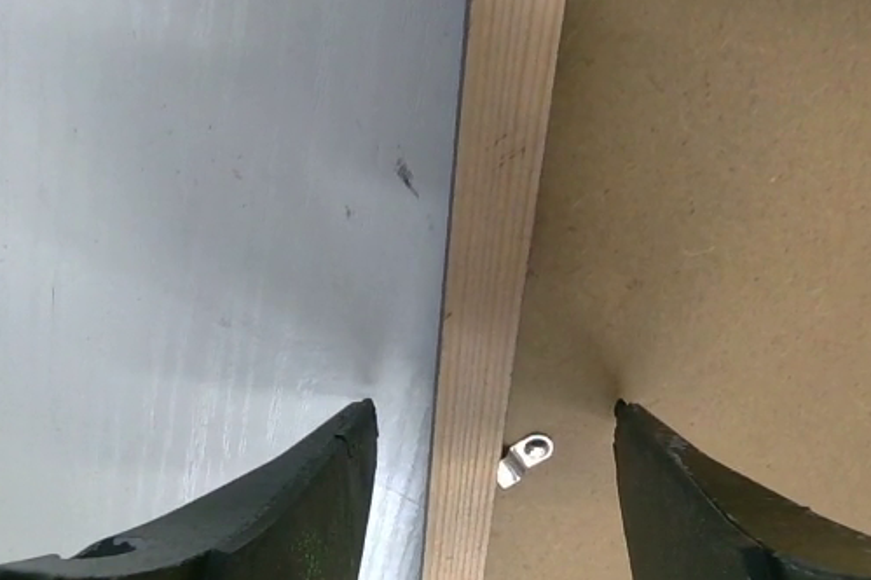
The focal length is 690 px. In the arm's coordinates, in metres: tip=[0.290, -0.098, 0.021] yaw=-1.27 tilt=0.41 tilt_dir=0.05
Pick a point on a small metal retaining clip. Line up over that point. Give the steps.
Small metal retaining clip: at (528, 460)
Going straight down, the gripper lands at: (487, 426)
Error right in the image: about 0.009 m
Error up in the image: about -0.011 m
Image right, in the arm's axes = (cos(yaw), sin(yaw)) = (cos(-1.27), sin(-1.27)) = (0.296, -0.955)
Image up, in the arm's axes = (-sin(yaw), cos(yaw)) = (0.955, 0.296)
Move = error right * image right + error up * image up = 0.009 * (0.296, -0.955) + (-0.011) * (0.955, 0.296) = (-0.008, -0.012) m
New position = tip + move = (0.290, -0.098) + (-0.008, -0.012) = (0.282, -0.110) m
Length of the move = sqrt((-0.008)^2 + (-0.012)^2) = 0.014 m
Lined up before moving (within 0.02 m)? 0.014 < 0.02, so yes
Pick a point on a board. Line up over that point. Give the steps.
Board: at (777, 224)
Going straight down, the gripper lands at: (487, 426)
Error right in the image: about 0.058 m
Error up in the image: about 0.043 m
Image right, in the arm's axes = (cos(yaw), sin(yaw)) = (cos(-1.27), sin(-1.27)) = (0.296, -0.955)
Image up, in the arm's axes = (-sin(yaw), cos(yaw)) = (0.955, 0.296)
Move = error right * image right + error up * image up = 0.058 * (0.296, -0.955) + 0.043 * (0.955, 0.296) = (0.058, -0.043) m
New position = tip + move = (0.290, -0.098) + (0.058, -0.043) = (0.348, -0.141) m
Length of the move = sqrt(0.058^2 + (-0.043)^2) = 0.072 m
Lined up before moving (within 0.02 m)? 0.072 >= 0.02, so no
